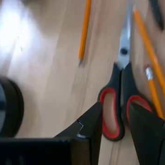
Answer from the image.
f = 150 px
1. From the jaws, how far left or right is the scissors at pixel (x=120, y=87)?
right by 1.1 cm
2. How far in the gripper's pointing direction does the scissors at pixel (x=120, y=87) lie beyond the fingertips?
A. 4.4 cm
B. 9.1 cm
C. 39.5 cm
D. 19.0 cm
B
